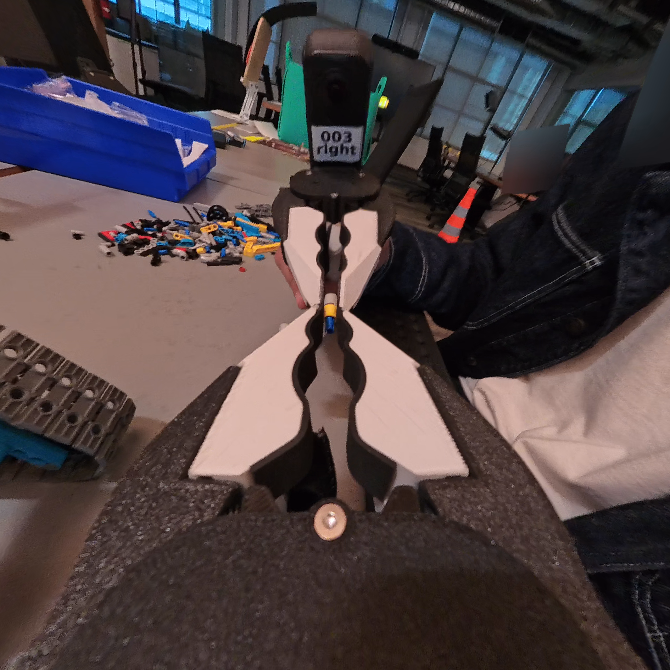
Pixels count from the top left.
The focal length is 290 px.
Operator: So how far away from us is the spot at x=467, y=434 in this picture? Write numbers in words.
Robot: Seventy-two millimetres.
Operator: From where this photo was taken, how far away is the spot at x=436, y=213? Write numbers in words.
Robot: Four thousand ninety-one millimetres.
Operator: quick q: the spot at x=338, y=129 under 500 millimetres from the cam?
Robot: Yes.
Operator: How far from the spot at x=34, y=1 is the spot at x=467, y=434? Write numbers in words.
Robot: One thousand seven hundred forty-one millimetres.
Operator: For this image, determine the depth of the spot at x=367, y=347. Write numbers in words.
Robot: One hundred four millimetres.
Operator: Which is nearer to us in this shot, the spot at x=417, y=92 or the spot at x=11, y=154?
Robot: The spot at x=11, y=154.
Operator: Tell me the distance between the camera and the spot at x=34, y=1. Write numbers in words.
Robot: Nine hundred thirty-seven millimetres.
